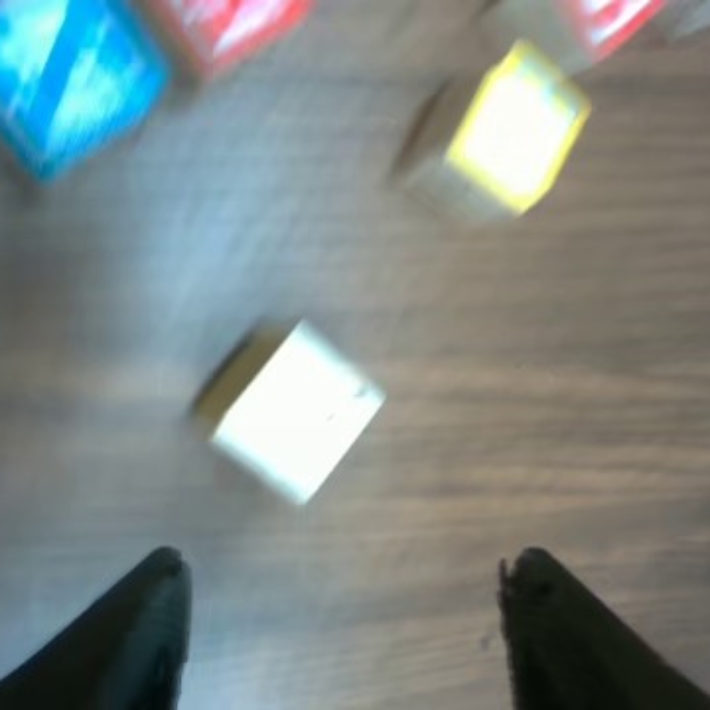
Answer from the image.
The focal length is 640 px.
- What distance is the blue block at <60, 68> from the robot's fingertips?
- about 114 mm
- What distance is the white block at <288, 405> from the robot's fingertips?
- about 64 mm
